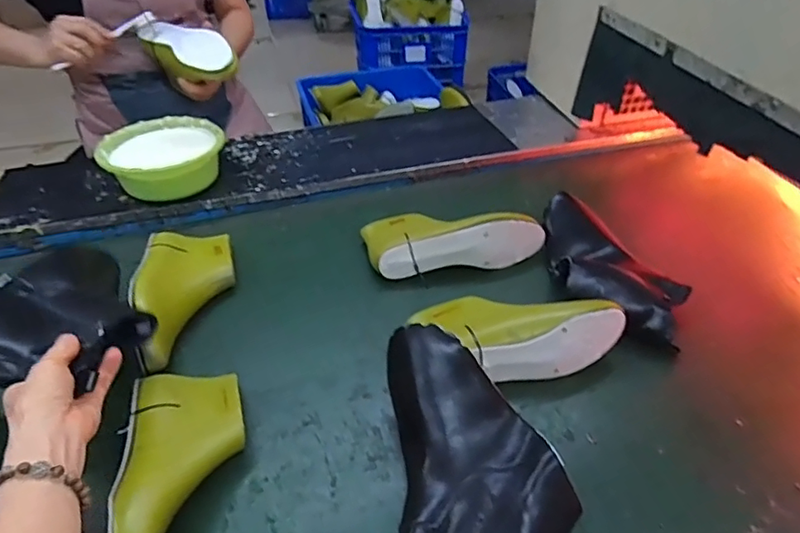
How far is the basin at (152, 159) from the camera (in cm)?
91.3
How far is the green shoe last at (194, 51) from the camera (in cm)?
92.3
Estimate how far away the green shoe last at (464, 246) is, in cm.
81.6
